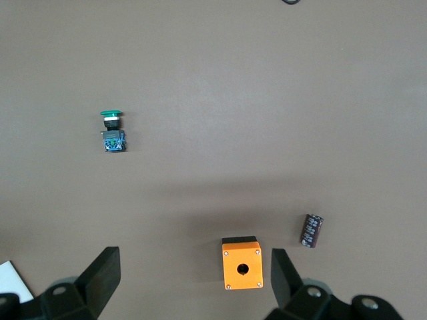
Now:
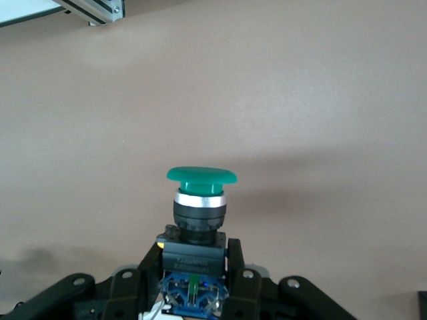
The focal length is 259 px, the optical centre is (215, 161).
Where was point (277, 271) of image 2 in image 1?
[113, 228]
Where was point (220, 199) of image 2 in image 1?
moved
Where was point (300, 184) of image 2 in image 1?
[131, 150]
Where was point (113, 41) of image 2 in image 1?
out of view
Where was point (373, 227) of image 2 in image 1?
[189, 187]
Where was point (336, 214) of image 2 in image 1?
[160, 176]
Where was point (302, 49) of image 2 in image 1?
[134, 36]
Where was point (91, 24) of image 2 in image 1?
out of view
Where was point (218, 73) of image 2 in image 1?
[62, 48]
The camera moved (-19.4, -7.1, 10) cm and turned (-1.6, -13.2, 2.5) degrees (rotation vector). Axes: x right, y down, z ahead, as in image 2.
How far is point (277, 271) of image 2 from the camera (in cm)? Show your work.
Same point in image 1: (113, 228)
Lens distortion: small
Corrected for the turn = (113, 228) rotated by (1.6, 13.2, -2.5) degrees = (180, 219)
Shift in x = 180 − 277 = -97 px
Pixels from centre = 180 − 215 = -35 px
Depth = (focal length × move right − pixels from centre × move ahead) / shift = (259 × (-19.4) − (-35) × 10) / (-97) = (-5024.6 − (-350)) / (-97) = -4674.6 / (-97) = 48.2 cm
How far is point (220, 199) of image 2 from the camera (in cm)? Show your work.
Same point in image 1: it moved, so can't triangulate
Estimated depth ≈ 13.7 cm
